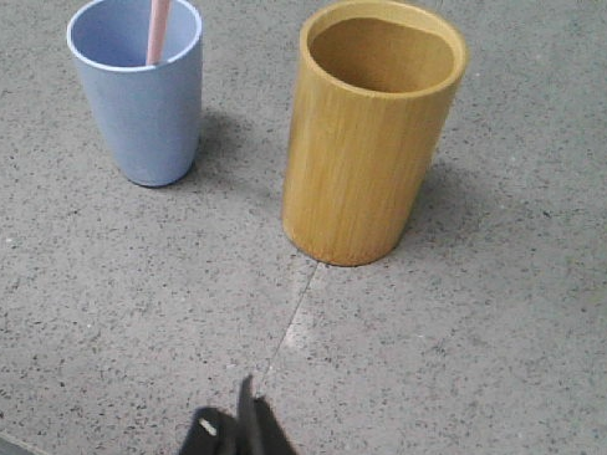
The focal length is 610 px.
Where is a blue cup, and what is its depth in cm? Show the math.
Position in the image: (138, 86)
Opposite edges: (85, 93), (200, 93)
Apparent span = 200 - 85 = 115 px
Physical span ≈ 7.0 cm
Depth = focal length × physical span / apparent span = 610 × 7.0 / 115 = 37.1 cm
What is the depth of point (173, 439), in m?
0.33
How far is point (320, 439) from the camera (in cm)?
32.5
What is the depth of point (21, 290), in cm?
38.3
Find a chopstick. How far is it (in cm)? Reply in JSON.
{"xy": [159, 30], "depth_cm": 31.7}
